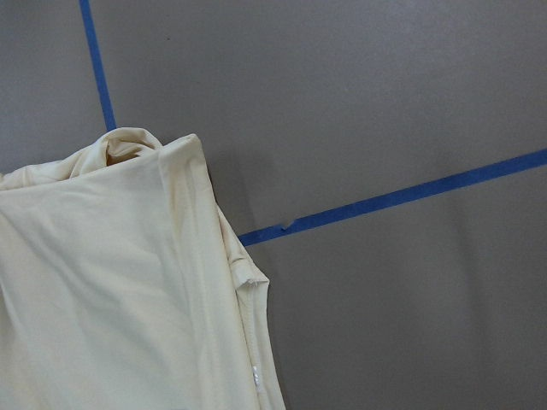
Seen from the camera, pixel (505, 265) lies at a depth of 10.4 in.
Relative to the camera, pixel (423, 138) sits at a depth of 11.1 in.
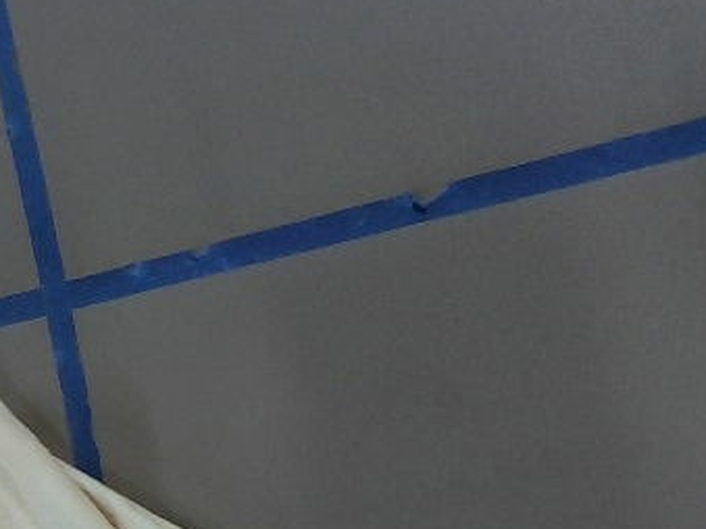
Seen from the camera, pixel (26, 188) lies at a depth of 12.7 in.
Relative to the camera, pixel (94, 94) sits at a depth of 12.5 in.
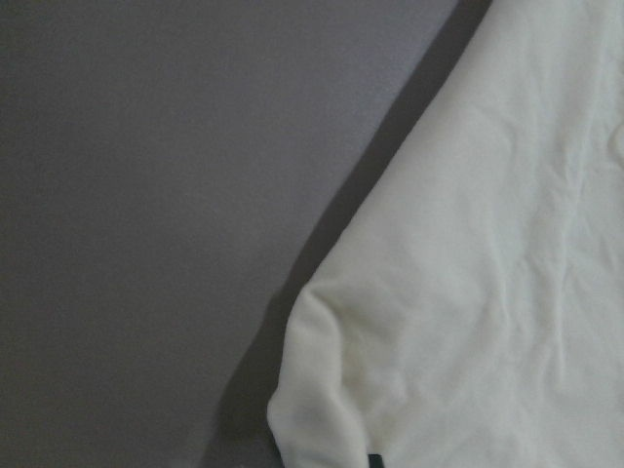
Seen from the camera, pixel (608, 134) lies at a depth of 7.9 in.
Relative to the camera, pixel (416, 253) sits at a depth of 6.0 in.
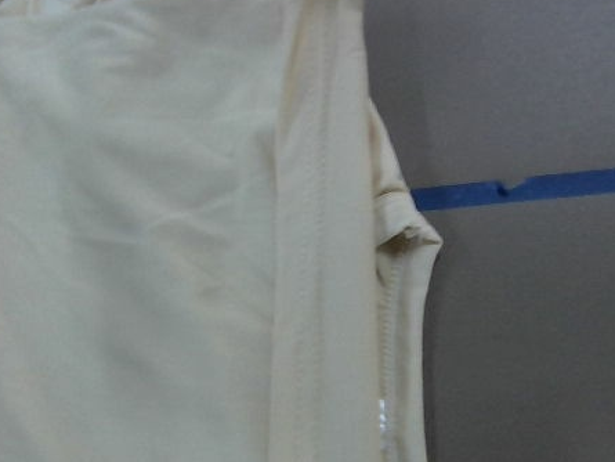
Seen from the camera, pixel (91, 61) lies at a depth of 12.3 in.
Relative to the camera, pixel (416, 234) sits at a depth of 9.8 in.
